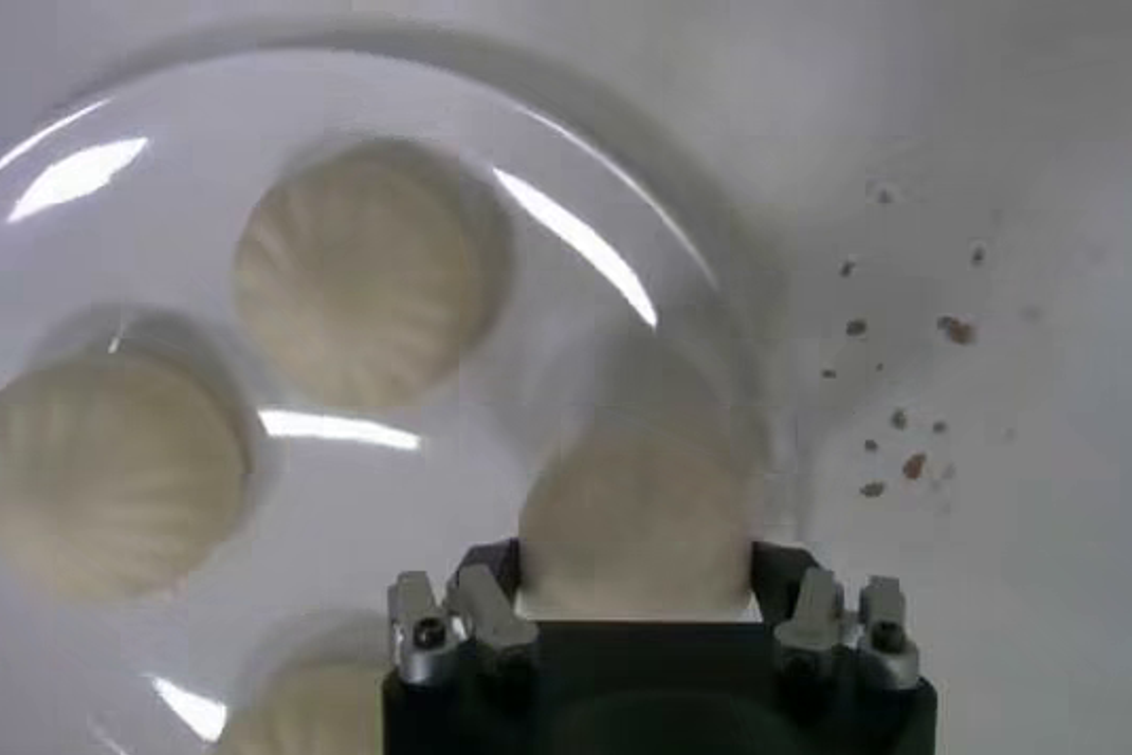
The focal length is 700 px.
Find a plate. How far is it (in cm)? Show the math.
Pixel: (574, 233)
Opposite edges: (85, 101), (382, 618)
Size in the image = √((382 - 85)² + (618 - 101)²) = 596 px
Real size ≈ 20.0 cm
Depth = focal length × real size / size in the image = 700 × 20.0 / 596 = 23.5 cm
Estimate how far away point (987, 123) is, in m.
0.274
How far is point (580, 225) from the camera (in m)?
0.246
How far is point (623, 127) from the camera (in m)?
0.261
